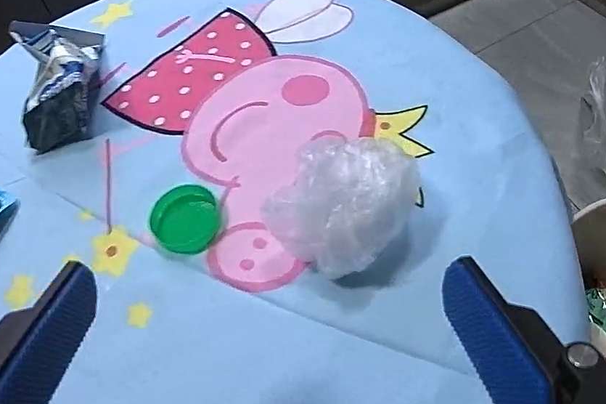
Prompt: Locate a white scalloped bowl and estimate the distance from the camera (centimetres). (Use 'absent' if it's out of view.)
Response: absent

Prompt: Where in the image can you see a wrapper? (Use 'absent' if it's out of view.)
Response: (x=59, y=91)

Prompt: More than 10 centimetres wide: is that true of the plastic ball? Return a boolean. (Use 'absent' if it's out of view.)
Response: False

